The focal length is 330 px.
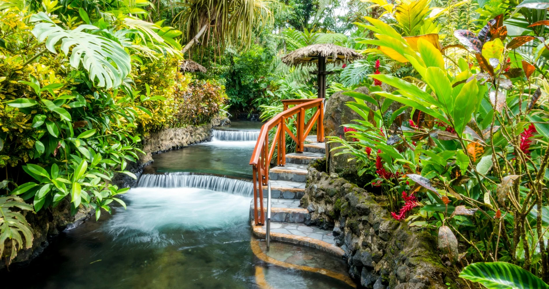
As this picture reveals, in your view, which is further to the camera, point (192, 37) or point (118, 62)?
point (192, 37)

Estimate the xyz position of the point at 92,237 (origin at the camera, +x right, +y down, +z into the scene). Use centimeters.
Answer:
(-226, 116, 412)

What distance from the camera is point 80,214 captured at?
4473mm

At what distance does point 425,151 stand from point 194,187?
17.1 ft

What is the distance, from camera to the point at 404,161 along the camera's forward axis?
211 centimetres

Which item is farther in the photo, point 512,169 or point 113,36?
point 113,36

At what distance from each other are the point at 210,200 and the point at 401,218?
3848 mm

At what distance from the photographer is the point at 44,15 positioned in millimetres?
2545

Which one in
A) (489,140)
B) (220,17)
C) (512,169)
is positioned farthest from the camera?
(220,17)

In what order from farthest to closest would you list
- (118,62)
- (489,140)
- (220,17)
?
1. (220,17)
2. (118,62)
3. (489,140)

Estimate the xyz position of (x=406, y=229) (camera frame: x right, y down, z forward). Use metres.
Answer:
(0.97, 0.63, 2.45)

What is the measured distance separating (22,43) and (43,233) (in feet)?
6.83

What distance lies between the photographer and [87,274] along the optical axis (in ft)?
10.8

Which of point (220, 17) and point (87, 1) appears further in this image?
point (220, 17)

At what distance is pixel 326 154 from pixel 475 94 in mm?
3308

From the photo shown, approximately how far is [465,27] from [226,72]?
14.6 m

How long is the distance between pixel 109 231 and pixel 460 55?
4.52 meters

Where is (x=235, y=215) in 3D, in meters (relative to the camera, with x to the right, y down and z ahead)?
(-0.58, 1.06, 5.00)

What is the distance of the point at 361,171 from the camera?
293 cm

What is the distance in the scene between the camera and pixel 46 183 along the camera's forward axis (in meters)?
2.76

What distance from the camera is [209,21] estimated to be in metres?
7.03

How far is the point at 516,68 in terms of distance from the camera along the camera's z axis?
1326 mm

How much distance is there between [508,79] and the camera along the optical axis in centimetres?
139
